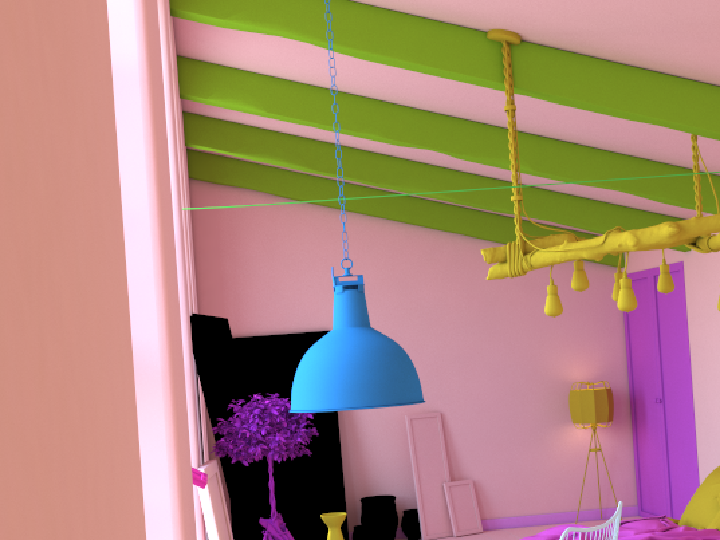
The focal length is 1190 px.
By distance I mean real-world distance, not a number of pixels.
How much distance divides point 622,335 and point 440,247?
2180 mm

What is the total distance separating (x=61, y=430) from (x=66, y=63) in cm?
27

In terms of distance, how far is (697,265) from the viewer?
10.7 meters

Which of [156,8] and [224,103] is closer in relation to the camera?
[156,8]

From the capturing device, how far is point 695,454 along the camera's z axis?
10942 millimetres

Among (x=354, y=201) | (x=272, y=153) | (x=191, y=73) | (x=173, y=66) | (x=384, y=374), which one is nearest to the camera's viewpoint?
(x=384, y=374)

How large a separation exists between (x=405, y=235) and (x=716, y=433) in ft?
12.5

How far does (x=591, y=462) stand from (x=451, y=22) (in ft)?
22.9

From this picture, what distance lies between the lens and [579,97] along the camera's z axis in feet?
22.4

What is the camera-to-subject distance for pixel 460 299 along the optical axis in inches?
491

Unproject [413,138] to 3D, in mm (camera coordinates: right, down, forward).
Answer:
(391, -950, 8745)

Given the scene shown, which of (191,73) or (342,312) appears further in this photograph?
(191,73)

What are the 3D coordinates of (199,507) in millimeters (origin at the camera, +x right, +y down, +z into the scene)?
(-672, 990, 4907)

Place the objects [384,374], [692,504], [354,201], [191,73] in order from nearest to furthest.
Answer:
[384,374] < [191,73] < [692,504] < [354,201]

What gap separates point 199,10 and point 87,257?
19.8ft

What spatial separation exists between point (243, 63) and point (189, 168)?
375 cm

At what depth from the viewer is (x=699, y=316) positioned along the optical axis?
10.7 meters

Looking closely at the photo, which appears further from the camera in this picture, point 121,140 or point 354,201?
point 354,201

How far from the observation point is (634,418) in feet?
41.0

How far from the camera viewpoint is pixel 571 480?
1244 centimetres

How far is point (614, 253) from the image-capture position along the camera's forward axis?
6856 mm

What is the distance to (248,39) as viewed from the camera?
7.85 m

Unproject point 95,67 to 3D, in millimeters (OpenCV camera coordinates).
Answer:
(-213, -162, 977)
